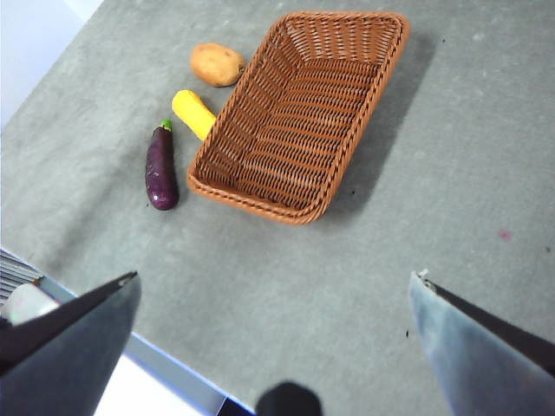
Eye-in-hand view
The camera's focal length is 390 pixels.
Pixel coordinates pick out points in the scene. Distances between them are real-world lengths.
direct distance the spot at 83,186–the spot at 355,203 = 0.450 metres
the spot at 98,318 distance to camera = 0.098 metres
the spot at 83,186/the spot at 355,203 closer to camera = the spot at 355,203
depth order the spot at 93,259 vs the spot at 59,39 - farther = the spot at 59,39
